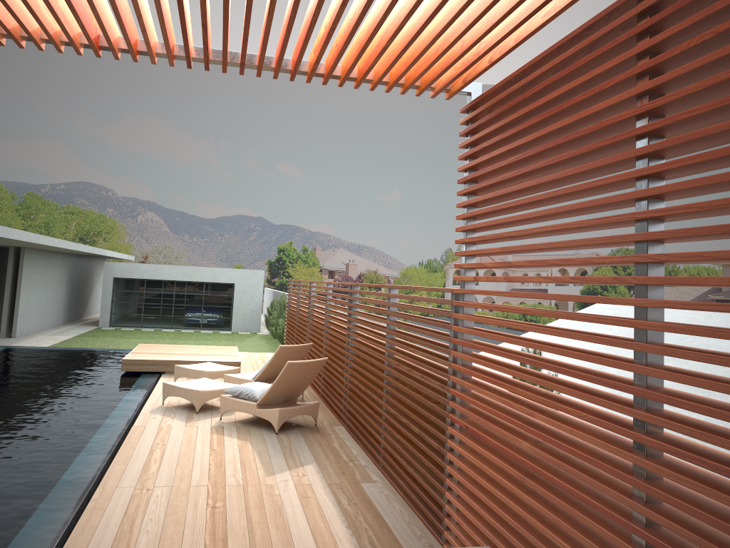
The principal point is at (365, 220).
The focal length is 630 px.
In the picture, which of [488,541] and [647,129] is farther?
[488,541]

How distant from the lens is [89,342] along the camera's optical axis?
2051 cm

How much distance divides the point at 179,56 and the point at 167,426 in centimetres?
479

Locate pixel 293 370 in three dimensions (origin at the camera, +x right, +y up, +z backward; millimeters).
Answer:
(-822, -1716, -7231)

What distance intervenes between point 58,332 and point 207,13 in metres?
23.4

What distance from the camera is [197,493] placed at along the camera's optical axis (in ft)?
16.6

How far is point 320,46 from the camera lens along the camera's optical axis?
3683 mm

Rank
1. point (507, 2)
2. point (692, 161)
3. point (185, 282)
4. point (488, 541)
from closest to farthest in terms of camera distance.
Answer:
point (692, 161)
point (507, 2)
point (488, 541)
point (185, 282)

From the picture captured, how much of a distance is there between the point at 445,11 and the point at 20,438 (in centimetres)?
601

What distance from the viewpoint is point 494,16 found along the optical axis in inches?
125

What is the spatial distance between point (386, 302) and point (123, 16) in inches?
147

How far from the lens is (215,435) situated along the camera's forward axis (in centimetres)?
690

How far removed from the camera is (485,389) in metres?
3.81

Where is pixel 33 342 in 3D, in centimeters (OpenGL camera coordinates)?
(-1037, -379, -1973)

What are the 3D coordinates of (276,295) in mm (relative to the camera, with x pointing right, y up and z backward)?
(-4676, -3932, -33192)

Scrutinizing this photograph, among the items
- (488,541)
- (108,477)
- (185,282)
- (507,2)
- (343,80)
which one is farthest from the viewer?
(185,282)

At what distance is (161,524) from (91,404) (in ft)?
14.2

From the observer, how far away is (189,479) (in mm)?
5369

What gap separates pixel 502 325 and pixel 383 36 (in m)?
1.78

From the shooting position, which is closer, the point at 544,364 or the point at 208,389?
the point at 544,364

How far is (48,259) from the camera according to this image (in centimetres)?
2387

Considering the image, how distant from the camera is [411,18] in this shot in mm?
3456

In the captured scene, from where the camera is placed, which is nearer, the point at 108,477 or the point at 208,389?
the point at 108,477
